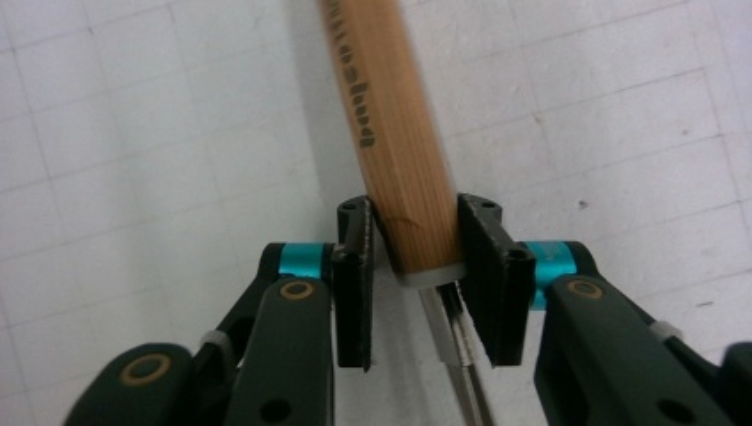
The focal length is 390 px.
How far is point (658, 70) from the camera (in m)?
0.10
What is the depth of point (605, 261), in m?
0.11
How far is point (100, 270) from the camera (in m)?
0.11
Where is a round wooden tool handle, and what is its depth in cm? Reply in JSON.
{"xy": [403, 165], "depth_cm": 8.4}
